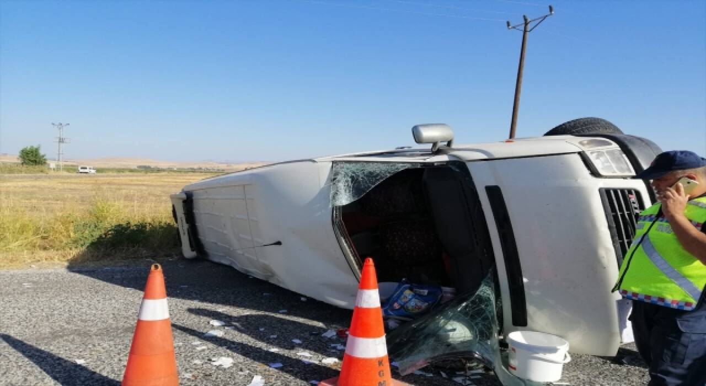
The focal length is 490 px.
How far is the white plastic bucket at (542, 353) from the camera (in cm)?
286.7
